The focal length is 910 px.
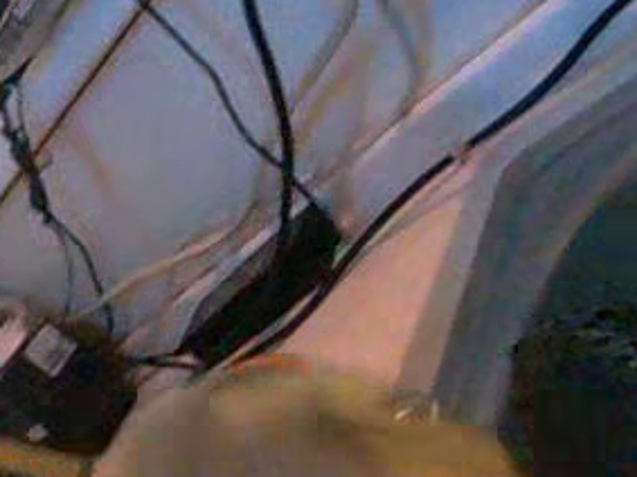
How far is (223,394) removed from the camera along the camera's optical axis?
105 mm

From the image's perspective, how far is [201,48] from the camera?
1.781ft

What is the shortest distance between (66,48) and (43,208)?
11.7 centimetres

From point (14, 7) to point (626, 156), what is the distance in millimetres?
352

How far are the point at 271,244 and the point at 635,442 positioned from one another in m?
0.546

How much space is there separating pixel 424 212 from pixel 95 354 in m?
0.365

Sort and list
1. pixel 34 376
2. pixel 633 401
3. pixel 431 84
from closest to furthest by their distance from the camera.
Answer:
pixel 633 401, pixel 431 84, pixel 34 376

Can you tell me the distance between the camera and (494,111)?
1.720ft

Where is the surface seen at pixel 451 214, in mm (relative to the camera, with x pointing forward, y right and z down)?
(499, 68, -12)

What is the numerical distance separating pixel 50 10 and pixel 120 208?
0.176 meters

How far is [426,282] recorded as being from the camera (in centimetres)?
46.5

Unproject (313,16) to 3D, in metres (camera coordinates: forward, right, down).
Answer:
(0.511, -0.005, -0.123)

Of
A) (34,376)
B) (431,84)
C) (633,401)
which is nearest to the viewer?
(633,401)

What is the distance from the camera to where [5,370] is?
72.2 centimetres

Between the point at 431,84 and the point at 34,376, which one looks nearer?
the point at 431,84

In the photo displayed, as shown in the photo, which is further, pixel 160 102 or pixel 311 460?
pixel 160 102

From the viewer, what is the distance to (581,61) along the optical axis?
0.491 meters

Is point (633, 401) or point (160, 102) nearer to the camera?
point (633, 401)

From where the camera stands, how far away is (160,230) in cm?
67.8

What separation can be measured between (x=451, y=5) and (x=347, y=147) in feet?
0.380

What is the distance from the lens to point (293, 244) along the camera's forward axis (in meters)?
0.600

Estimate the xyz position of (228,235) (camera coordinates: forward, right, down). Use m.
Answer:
(0.655, -0.068, -0.002)

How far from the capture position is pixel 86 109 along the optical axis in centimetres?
61.1
